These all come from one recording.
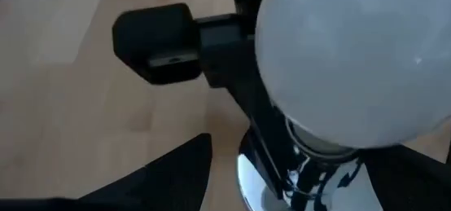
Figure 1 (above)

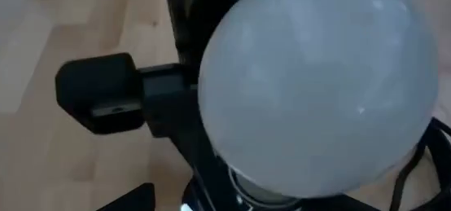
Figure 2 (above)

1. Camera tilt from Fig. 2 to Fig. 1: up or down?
down
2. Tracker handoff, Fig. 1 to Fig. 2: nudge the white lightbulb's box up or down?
down
